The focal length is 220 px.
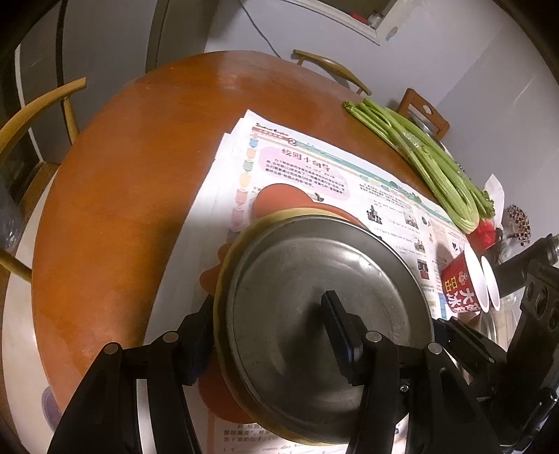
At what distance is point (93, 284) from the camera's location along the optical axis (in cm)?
9.9

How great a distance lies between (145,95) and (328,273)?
297 mm

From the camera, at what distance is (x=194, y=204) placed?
0.506ft

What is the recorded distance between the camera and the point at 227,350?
0.08m

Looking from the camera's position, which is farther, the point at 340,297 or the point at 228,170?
the point at 228,170

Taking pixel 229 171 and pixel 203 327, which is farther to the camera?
pixel 229 171

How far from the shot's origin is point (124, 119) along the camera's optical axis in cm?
16.6

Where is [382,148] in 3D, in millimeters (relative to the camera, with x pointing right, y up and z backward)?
(205, 174, -353)

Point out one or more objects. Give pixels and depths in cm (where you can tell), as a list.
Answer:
- yellow plate (223, 272): 10.0 cm
- round wooden table (139, 174): 14.7 cm
- orange plate (279, 199)
- steel plate (314, 279): 13.0 cm

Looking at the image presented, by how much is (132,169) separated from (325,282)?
0.18m

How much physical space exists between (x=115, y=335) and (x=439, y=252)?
15.51 inches

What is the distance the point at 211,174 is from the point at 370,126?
371mm

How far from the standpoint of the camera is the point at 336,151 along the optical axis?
0.27 m

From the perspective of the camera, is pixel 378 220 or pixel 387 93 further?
pixel 387 93

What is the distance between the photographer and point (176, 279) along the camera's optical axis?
0.408ft

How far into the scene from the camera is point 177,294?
0.12 metres

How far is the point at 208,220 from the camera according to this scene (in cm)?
15.2

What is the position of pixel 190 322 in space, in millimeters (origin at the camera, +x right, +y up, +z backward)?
(-37, -37, -84)
